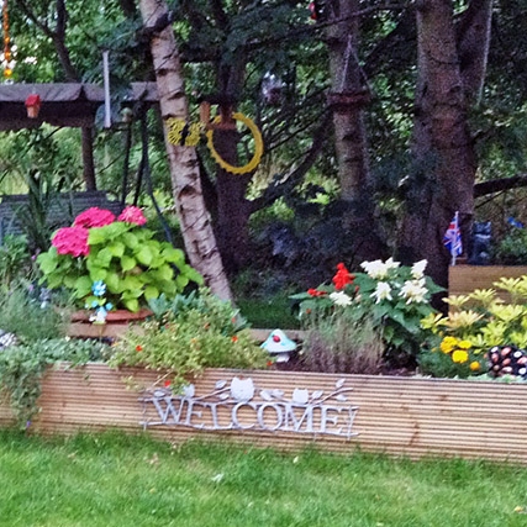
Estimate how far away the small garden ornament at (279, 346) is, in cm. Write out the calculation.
Edge pixels: (267, 337), (290, 357)
True span ≈ 15.1 cm
Apparent span = √((290 - 267)² + (357 - 337)²) = 30 px
Focal length ≈ 920 px
Depth = focal length · true span / apparent span = 920 · 15.1 / 30 = 463.1 cm
